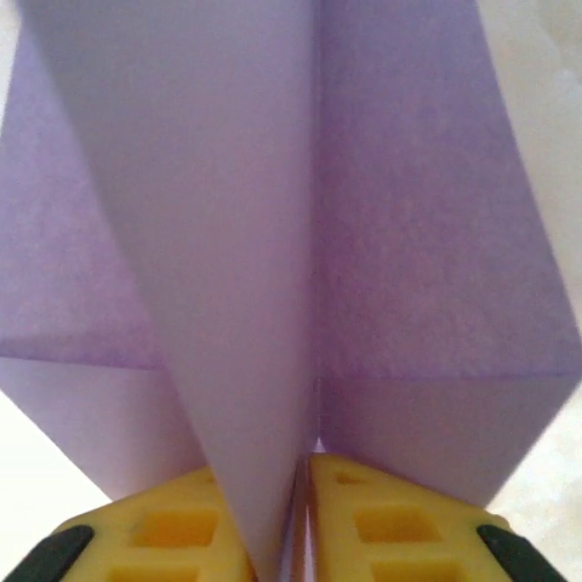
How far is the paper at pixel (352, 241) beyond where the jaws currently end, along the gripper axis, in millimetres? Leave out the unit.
17

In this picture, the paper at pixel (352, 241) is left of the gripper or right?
right

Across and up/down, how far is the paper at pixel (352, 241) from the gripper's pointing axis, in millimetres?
right by 12, up by 42

